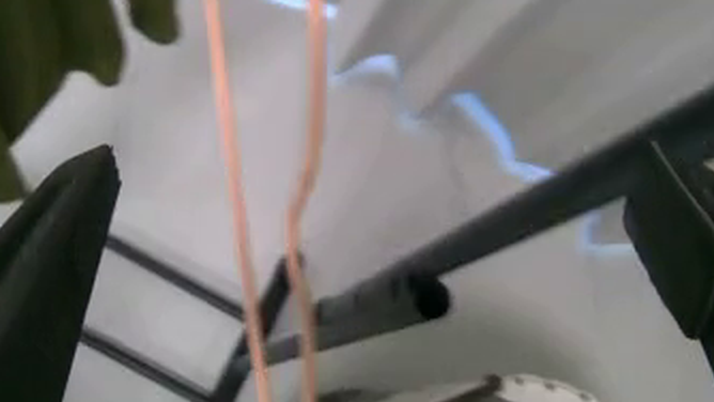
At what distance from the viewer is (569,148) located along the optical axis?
121.6 centimetres

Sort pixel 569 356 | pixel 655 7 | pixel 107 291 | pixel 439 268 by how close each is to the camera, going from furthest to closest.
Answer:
pixel 569 356, pixel 107 291, pixel 655 7, pixel 439 268

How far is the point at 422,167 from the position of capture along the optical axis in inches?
49.83

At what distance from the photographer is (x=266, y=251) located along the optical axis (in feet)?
3.73

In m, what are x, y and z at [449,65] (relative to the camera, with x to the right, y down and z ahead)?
(0.149, -0.221, 1.127)

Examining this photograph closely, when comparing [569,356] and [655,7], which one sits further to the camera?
[569,356]

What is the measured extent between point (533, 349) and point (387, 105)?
0.51 meters

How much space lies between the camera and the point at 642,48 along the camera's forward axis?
95.8cm

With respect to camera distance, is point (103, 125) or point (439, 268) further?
point (103, 125)

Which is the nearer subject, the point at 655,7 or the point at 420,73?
the point at 655,7

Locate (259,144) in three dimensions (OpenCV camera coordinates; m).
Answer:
(-0.168, -0.098, 1.180)

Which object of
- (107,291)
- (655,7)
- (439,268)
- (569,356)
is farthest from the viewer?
(569,356)

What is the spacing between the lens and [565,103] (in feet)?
3.71

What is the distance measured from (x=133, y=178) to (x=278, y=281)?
11.34 inches

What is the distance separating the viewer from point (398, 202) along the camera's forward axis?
1.23 metres

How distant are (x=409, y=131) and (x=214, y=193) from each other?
378 millimetres

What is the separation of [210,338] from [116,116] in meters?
0.39

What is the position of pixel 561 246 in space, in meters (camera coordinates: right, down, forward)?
(0.381, 0.085, 1.319)

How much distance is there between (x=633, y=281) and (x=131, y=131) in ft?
3.17

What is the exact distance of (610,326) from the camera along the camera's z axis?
130.5 centimetres

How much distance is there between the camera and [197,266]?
1.09m

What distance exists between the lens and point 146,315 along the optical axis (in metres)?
1.05

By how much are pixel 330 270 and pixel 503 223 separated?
34.06 inches
